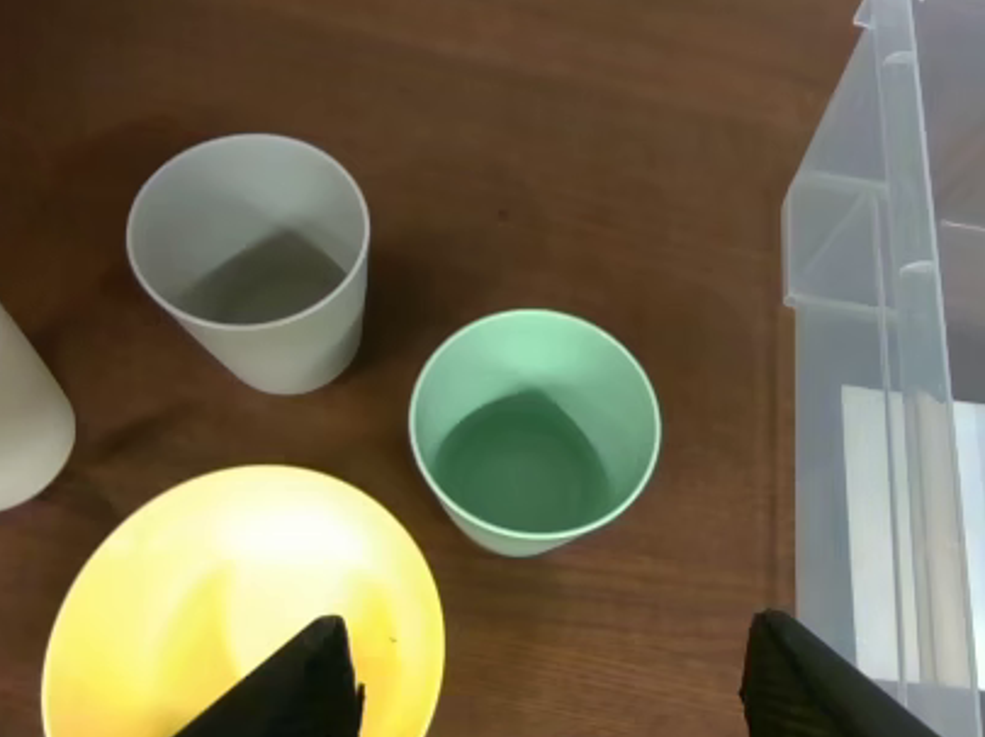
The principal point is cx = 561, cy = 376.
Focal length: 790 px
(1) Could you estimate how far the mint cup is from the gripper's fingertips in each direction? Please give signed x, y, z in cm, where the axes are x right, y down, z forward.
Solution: -0.9, -2.5, 22.1
